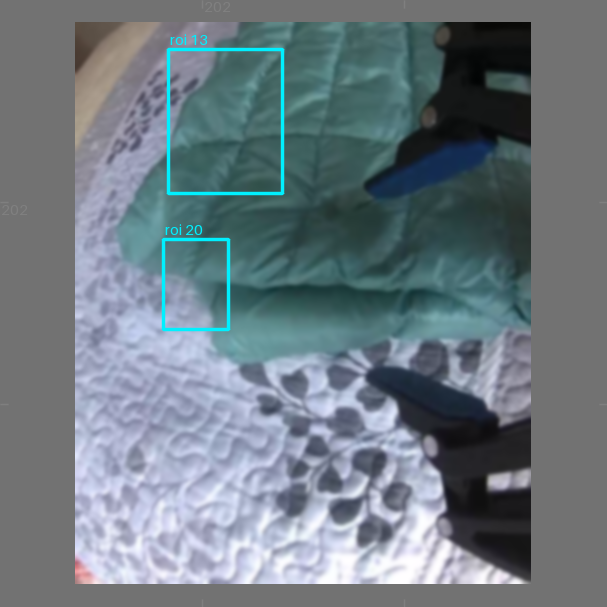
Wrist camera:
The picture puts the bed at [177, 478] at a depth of 20 cm.
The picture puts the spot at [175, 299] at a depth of 25 cm.
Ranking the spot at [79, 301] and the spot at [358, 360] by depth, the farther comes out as the spot at [79, 301].
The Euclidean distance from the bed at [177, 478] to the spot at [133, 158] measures 37 cm.
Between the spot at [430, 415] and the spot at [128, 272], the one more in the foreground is the spot at [430, 415].
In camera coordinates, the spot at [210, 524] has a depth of 18 cm.
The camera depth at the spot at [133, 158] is 30 cm.
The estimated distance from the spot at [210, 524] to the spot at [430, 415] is 21 cm.
